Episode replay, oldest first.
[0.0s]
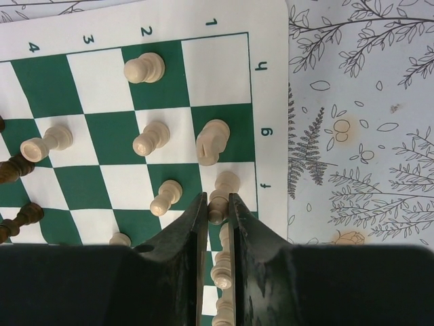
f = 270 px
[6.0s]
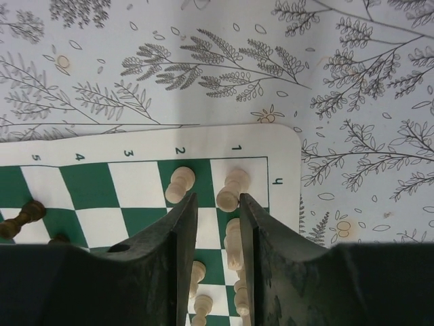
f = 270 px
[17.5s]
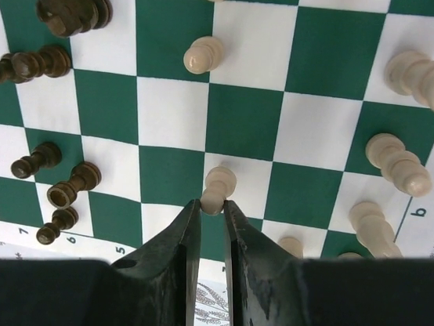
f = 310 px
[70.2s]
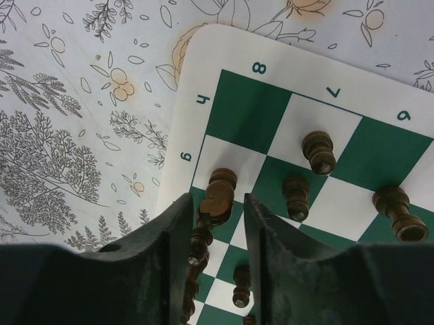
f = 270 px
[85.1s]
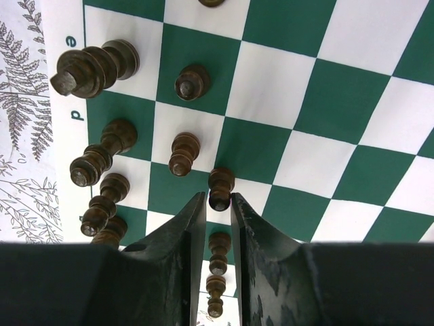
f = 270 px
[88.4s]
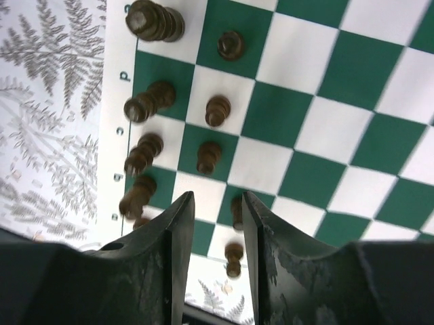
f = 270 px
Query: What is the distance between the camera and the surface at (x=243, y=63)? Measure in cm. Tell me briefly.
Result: Measured from the camera, the surface at (x=243, y=63) is 15.6cm away.
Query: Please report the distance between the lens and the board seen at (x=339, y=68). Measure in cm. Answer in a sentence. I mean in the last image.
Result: Looking through the camera, the board seen at (x=339, y=68) is about 15.3cm away.
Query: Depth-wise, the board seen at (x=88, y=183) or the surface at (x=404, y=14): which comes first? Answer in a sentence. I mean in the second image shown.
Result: Of the board seen at (x=88, y=183) and the surface at (x=404, y=14), the shallower in depth is the surface at (x=404, y=14).
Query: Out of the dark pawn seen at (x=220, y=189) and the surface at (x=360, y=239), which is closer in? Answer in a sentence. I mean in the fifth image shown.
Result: Measured from the camera, the closer of the dark pawn seen at (x=220, y=189) and the surface at (x=360, y=239) is the dark pawn seen at (x=220, y=189).
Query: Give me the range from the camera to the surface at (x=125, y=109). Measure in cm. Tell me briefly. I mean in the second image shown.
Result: From the lens, the surface at (x=125, y=109) is about 17.2cm away.
